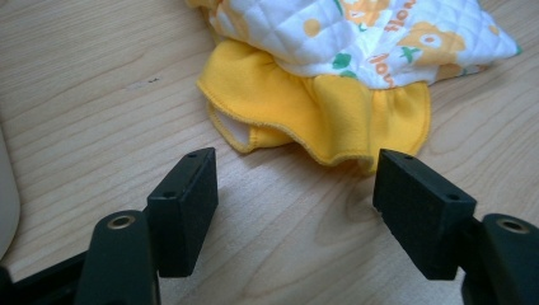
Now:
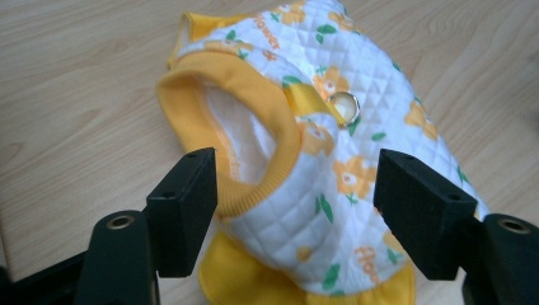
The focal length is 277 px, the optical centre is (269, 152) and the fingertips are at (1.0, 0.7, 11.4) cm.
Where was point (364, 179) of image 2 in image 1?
[373, 11]
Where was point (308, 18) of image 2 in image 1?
out of view
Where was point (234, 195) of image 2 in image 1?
out of view
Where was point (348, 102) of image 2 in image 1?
out of view
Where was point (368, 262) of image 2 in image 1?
[380, 63]
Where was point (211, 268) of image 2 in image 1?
[211, 72]
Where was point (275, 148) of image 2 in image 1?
out of view
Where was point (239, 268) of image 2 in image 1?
[238, 65]
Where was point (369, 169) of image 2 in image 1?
[377, 2]
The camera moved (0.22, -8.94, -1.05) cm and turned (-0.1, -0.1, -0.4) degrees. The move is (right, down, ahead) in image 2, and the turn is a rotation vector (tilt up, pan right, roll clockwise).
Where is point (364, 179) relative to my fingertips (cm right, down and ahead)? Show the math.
Match in image 1: (373, 11)
Lens distortion: small
Without the rotation = (373, 11) rotated by (0.1, 0.1, 0.4) degrees = (375, 11)
Disparity in y = 11 - 179 = -168 px
Pixels from centre = 11 - 152 = -141 px
Depth = (focal length * move down - pixels from centre * move ahead) / disparity = (277 * (-8.94) - (-141) * (-1.05)) / (-168) = (-2476.38 - 148.05) / (-168) = -2624.43 / (-168) = 15.6 cm
Right of the camera = (x - centre x) * depth / focal length = (364 - 269) * 15.6 / 277 = 5.4 cm
Down from the camera = (y - centre y) * depth / focal length = (179 - 152) * 15.6 / 277 = 1.5 cm
From the fingertips = (right, down, depth) - fingertips = (5.4, 1.5, 15.6) - (1.0, 0.7, 11.4) = (4.4, 0.8, 4.2) cm
Would closing now pinch that exact spot? no
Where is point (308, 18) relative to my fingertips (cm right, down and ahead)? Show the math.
Match in image 1: out of view, so can't triangulate
Depth by eye ~ 19.2 cm
Right of the camera = (x - centre x) * depth / focal length = (308 - 269) * 19.2 / 277 = 2.7 cm
Down from the camera = (y - centre y) * depth / focal length = (18 - 152) * 19.2 / 277 = -9.3 cm
From the fingertips = (right, down, depth) - fingertips = (2.7, -9.3, 19.2) - (1.0, 0.7, 11.4) = (1.7, -10.0, 7.8) cm
Would closing now pinch that exact spot? no
